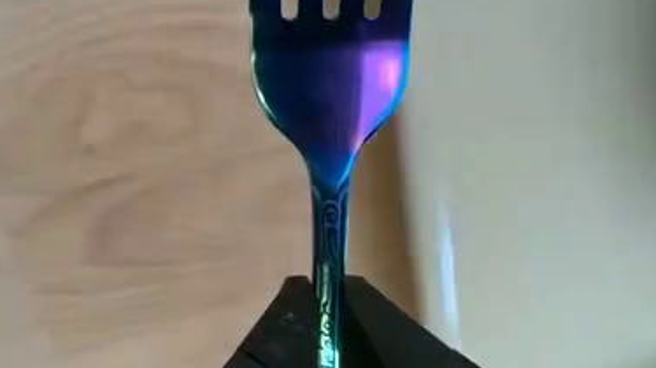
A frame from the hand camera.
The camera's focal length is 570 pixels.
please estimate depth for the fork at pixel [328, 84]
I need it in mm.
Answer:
97 mm.
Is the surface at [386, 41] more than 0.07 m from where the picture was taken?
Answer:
Yes.
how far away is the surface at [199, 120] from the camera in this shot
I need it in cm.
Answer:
15.7 cm.
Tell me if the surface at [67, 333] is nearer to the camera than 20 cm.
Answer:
Yes.
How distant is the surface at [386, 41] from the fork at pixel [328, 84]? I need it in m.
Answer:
0.012 m.
